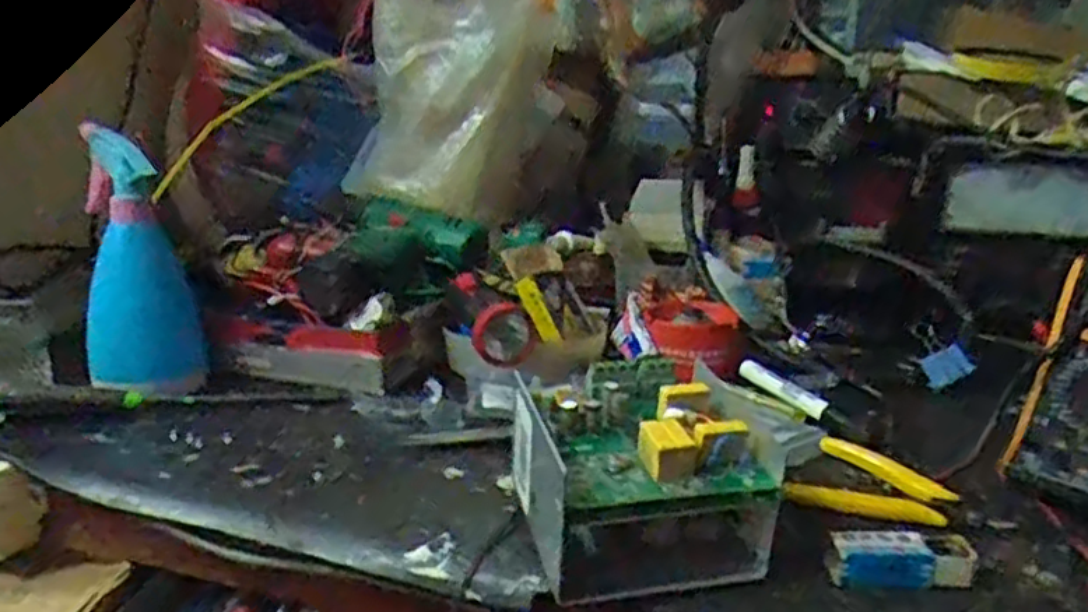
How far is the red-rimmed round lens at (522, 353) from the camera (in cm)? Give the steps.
Edges: (470, 337), (539, 338)
True size ~ 5.0 cm
Apparent size = sqrt((539 - 470)**2 + (338 - 337)**2) = 69 px
Focal length ~ 860 px
Depth = focal length * true size / apparent size = 860 * 5.0 / 69 = 62.3 cm
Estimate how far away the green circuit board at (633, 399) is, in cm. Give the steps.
Edges: (566, 470), (781, 448)
True size ~ 11.1 cm
Apparent size = sqrt((781 - 566)**2 + (470 - 448)**2) = 216 px
Depth = focal length * true size / apparent size = 860 * 11.1 / 216 = 44.2 cm
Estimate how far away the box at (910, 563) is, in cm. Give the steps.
Edges: (826, 557), (977, 562)
True size ~ 7.5 cm
Apparent size = sqrt((977 - 826)**2 + (562 - 557)**2) = 151 px
Depth = focal length * true size / apparent size = 860 * 7.5 / 151 = 42.7 cm
